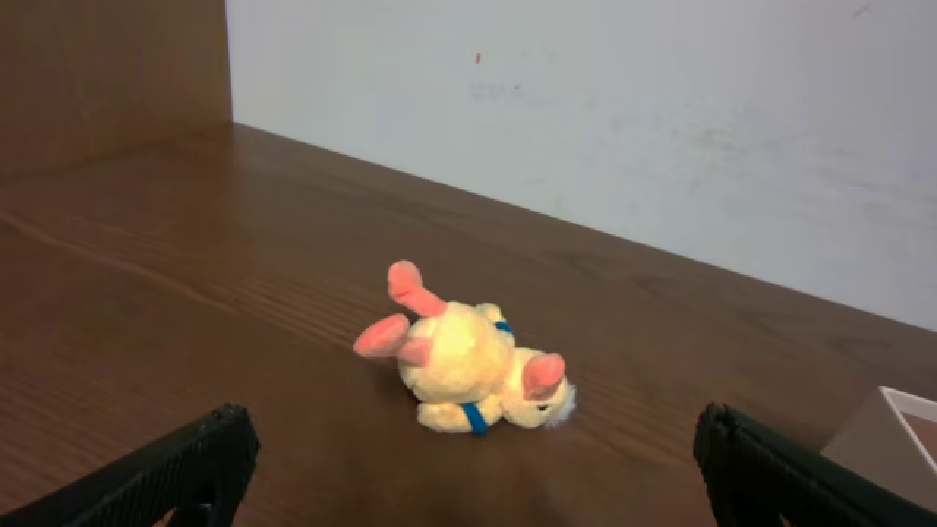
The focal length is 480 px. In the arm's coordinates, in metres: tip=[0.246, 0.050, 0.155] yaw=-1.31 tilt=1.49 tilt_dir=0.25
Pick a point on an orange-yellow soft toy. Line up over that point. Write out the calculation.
Orange-yellow soft toy: at (479, 381)
Where the gripper would land: below the picture
Offset right in the picture ≈ 0.030 m
Offset up in the picture ≈ 0.142 m
Picture right, in the arm's axes = (cos(yaw), sin(yaw)) = (cos(-1.31), sin(-1.31)) = (0.258, -0.966)
Picture up, in the arm's axes = (-sin(yaw), cos(yaw)) = (0.966, 0.258)
Move = offset right × picture right + offset up × picture up = 0.030 × (0.258, -0.966) + 0.142 × (0.966, 0.258) = (0.145, 0.008) m
New position = tip + move = (0.246, 0.050) + (0.145, 0.008) = (0.391, 0.058) m
Length of the move = √(0.145² + 0.008²) = 0.145 m
Already lined up (within 0.02 m)? 0.145 ≥ 0.02, so no
